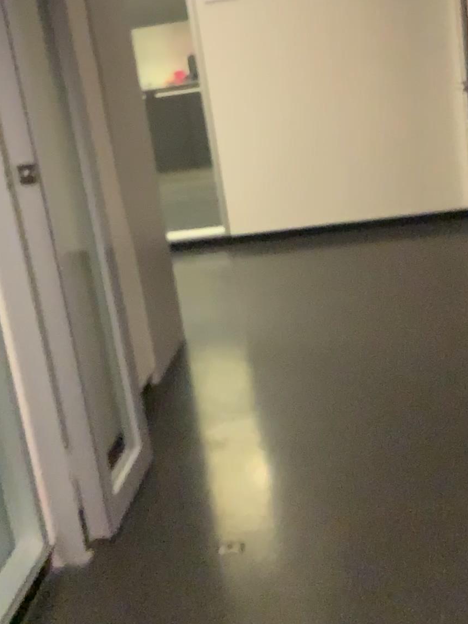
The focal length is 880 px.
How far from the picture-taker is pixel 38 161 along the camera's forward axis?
2394mm

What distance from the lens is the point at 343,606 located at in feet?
6.99

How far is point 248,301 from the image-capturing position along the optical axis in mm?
4439

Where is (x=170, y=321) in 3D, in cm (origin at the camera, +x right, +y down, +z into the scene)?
(-27, 4, 374)

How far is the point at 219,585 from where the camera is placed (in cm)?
228

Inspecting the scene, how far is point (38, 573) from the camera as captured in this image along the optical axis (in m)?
2.44

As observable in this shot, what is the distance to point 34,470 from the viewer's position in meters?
2.40

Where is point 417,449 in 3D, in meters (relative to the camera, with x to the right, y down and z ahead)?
(0.56, 0.42, 2.76)

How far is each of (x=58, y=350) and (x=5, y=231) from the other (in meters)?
0.36

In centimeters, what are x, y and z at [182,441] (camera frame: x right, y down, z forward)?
(-17, 44, 306)

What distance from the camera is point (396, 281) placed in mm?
4363

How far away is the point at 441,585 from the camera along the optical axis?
7.04 feet

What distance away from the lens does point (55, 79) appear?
99.5 inches

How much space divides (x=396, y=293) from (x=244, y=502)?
1841 mm
